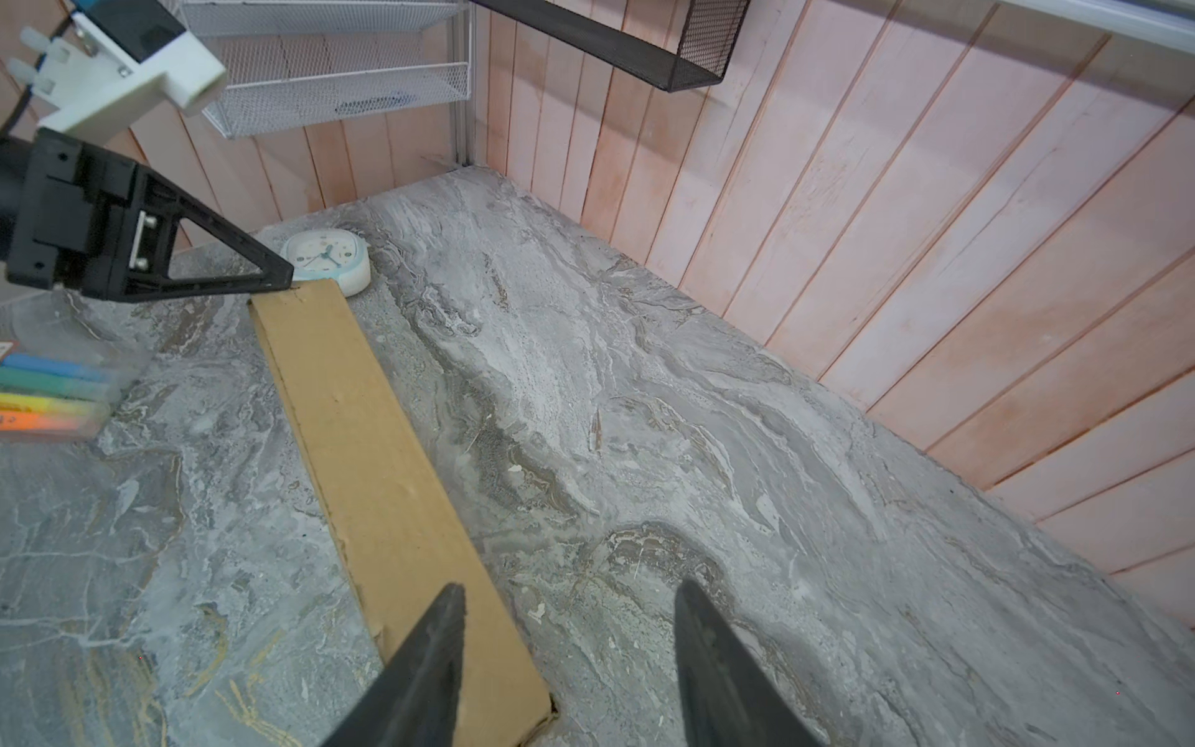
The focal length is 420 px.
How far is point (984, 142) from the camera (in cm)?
37.3
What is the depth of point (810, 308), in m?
0.525
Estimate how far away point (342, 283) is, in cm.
48.8
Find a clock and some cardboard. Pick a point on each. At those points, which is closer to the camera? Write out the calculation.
Clock: pixel (325, 253), depth: about 50.3 cm
Cardboard: pixel (404, 546), depth: about 18.5 cm
Depths: 18.5 < 50.3
Answer: cardboard
